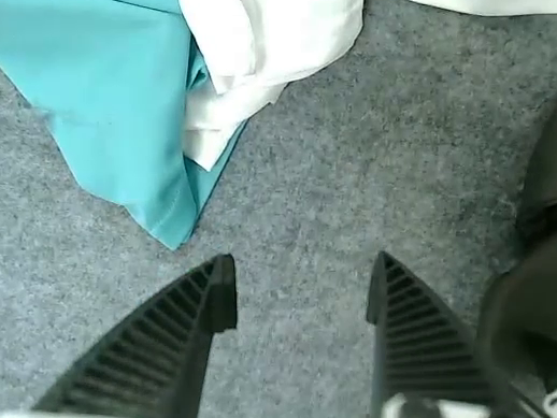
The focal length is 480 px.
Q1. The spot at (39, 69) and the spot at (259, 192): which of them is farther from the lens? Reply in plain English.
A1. Checking the spot at (39, 69) against the spot at (259, 192), the farther from the camera turns out to be the spot at (259, 192).

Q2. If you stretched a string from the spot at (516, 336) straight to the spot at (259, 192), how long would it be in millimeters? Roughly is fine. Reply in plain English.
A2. Taking depth into account, the spot at (516, 336) and the spot at (259, 192) are 150 mm apart.

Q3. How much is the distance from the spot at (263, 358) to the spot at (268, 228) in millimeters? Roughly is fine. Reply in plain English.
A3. A string stretched from the spot at (263, 358) to the spot at (268, 228) would measure 72 mm.

